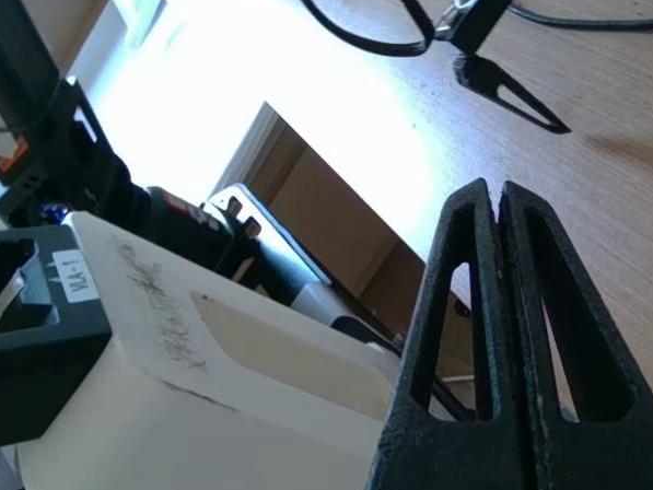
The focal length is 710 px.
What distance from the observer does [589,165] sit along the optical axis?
14.97 inches

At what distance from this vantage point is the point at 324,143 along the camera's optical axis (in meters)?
0.606

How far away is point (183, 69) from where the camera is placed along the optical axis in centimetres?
163.1

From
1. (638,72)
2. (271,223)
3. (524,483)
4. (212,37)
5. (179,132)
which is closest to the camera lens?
(524,483)

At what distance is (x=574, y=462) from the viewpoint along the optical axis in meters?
0.072

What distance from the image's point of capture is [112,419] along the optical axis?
0.237m

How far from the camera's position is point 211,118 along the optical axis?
144.8cm

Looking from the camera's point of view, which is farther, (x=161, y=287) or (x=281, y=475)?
(x=161, y=287)

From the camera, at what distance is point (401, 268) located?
149.6cm

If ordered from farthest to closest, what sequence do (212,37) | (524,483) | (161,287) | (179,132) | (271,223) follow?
(179,132) > (212,37) > (271,223) > (161,287) > (524,483)

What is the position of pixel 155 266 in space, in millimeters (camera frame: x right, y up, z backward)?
(-74, -9, -332)

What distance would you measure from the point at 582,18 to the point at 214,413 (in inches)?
12.88

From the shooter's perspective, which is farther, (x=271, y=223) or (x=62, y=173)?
(x=271, y=223)

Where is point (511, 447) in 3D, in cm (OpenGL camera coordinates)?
(2.0, -2.2, -7.5)

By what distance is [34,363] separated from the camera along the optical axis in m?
0.237

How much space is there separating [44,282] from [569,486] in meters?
0.237

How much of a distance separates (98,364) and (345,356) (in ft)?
0.600

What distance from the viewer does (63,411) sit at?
0.806ft

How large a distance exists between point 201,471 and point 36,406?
0.056 meters

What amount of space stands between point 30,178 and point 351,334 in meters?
0.248

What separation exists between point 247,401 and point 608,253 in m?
0.201

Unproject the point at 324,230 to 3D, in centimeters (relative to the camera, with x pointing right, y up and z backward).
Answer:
(-0.1, 3.1, -148.5)

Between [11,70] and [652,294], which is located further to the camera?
[11,70]
